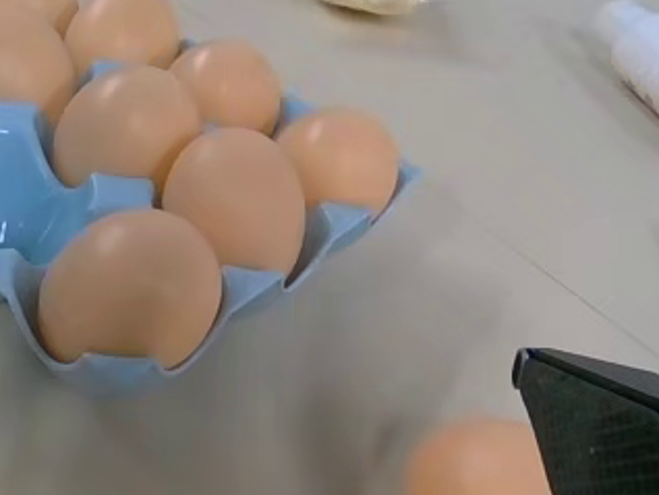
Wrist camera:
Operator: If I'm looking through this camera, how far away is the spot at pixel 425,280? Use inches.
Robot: ~10.4 inches
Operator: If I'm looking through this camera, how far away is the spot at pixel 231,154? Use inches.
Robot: ~8.4 inches
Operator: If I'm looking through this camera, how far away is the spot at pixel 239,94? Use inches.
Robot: ~10.1 inches
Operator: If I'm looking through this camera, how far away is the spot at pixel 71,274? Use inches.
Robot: ~6.8 inches
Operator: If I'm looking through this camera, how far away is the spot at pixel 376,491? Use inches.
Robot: ~7.5 inches
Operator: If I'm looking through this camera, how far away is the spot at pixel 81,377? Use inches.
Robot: ~6.9 inches
